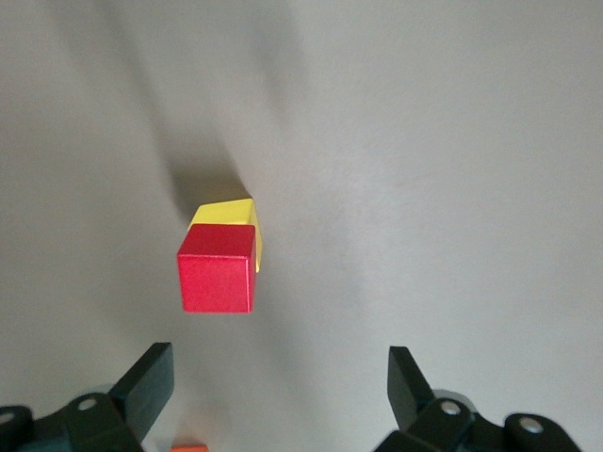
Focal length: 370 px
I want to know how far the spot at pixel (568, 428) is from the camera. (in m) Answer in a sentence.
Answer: It's roughly 0.512 m from the lens.
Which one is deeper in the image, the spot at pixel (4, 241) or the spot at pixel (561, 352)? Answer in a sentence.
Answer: The spot at pixel (561, 352) sits farther back.
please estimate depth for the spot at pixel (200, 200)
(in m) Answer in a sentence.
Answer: The spot at pixel (200, 200) sits about 0.333 m away.
